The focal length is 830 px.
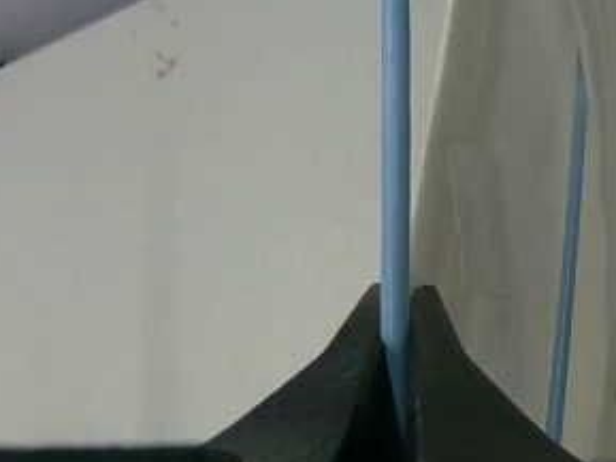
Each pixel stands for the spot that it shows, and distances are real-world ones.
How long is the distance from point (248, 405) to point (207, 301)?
0.096 metres

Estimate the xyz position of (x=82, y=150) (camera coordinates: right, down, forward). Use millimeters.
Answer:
(-208, -76, 817)

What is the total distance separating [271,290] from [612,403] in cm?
27.6

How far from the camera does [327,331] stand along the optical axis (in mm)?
600

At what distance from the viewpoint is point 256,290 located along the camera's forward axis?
0.647 metres

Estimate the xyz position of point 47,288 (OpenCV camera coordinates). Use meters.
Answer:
(-0.224, 0.050, 0.771)

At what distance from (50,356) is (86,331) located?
0.133ft

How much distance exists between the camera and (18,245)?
0.815 metres

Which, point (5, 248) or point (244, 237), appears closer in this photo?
point (244, 237)

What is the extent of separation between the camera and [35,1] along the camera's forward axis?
913 millimetres

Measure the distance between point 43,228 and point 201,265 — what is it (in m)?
0.197

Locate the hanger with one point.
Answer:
[391,113]

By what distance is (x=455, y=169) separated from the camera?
0.154 metres

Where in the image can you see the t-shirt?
[576,9]

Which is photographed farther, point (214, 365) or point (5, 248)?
point (5, 248)

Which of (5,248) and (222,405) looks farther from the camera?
(5,248)

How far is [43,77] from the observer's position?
0.889m

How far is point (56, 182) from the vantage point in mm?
818

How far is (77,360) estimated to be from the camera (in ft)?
2.364
